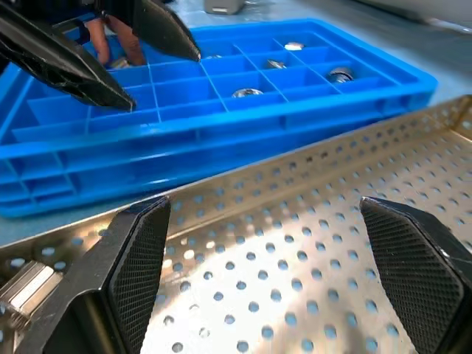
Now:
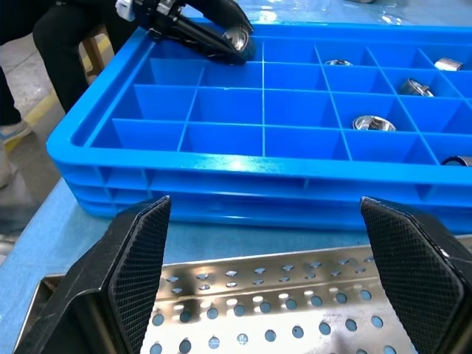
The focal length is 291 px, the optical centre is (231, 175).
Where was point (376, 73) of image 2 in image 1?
[243, 59]
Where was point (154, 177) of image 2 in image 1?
[68, 160]
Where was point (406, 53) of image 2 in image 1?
[263, 42]
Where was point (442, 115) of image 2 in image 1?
[296, 79]
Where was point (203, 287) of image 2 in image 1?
hidden
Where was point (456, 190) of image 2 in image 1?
[304, 117]
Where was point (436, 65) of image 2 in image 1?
[285, 47]
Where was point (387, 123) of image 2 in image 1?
[256, 91]
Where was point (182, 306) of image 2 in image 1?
hidden
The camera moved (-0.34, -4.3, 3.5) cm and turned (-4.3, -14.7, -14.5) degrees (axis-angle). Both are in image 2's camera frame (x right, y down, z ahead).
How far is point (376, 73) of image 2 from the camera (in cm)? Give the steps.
In image 1: (243, 59)
Lens distortion: small
With the camera's turn undone = (243, 59) rotated by (4.3, 14.7, 14.5) degrees = (356, 43)
Disparity in y = 43 - 73 = -30 px
Pixels from centre = 43 - 175 = -132 px
Depth = (focal length × move down - pixels from centre × move ahead) / disparity = (291 × (-4.3) - (-132) × 3.5) / (-30) = (-1251.3 - (-462)) / (-30) = -789.3 / (-30) = 26.3 cm
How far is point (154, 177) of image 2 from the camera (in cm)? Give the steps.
In image 1: (68, 160)
Lens distortion: small
With the camera's turn undone = (68, 160) rotated by (4.3, 14.7, 14.5) degrees = (164, 113)
Disparity in y = 113 - 177 = -64 px
Pixels from centre = 113 - 175 = -62 px
Depth = (focal length × move down - pixels from centre × move ahead) / disparity = (291 × (-4.3) - (-62) × 3.5) / (-64) = (-1251.3 - (-217)) / (-64) = -1034.3 / (-64) = 16.2 cm
